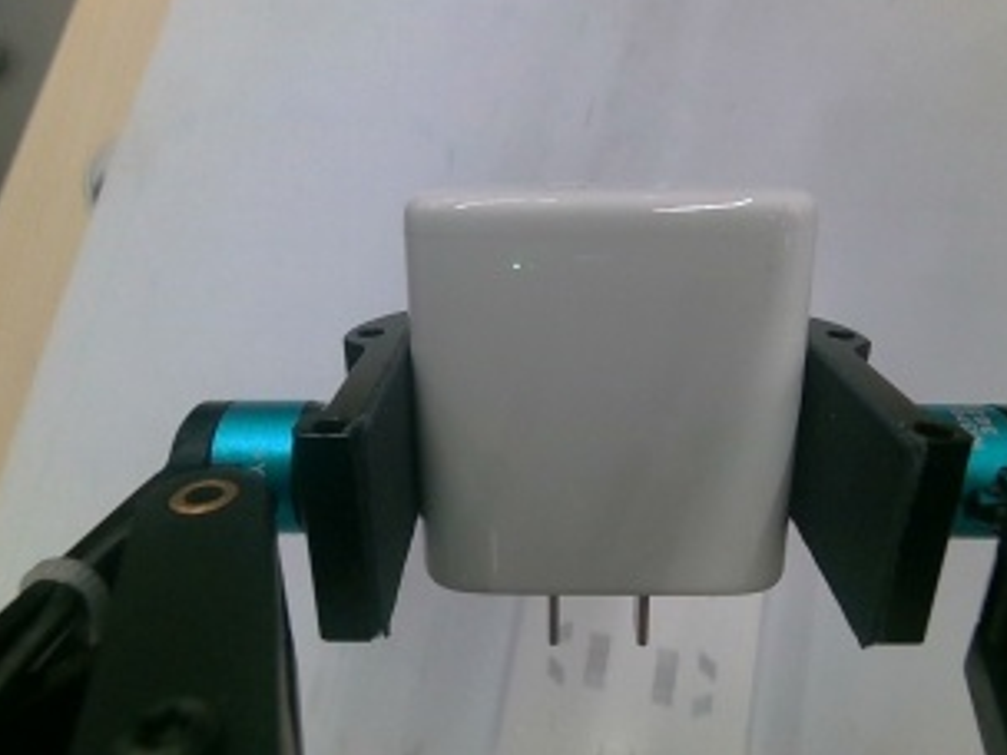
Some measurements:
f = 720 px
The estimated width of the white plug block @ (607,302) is 4.9 cm.
